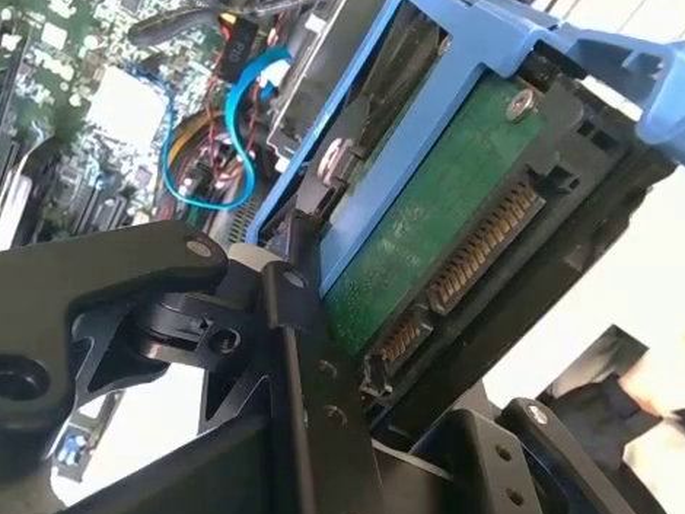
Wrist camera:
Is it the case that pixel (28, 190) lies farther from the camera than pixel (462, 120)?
yes
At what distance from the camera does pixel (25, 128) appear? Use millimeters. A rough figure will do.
approximately 407 millimeters
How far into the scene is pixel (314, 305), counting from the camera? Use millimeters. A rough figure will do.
approximately 109 millimeters
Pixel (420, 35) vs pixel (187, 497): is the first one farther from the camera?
yes
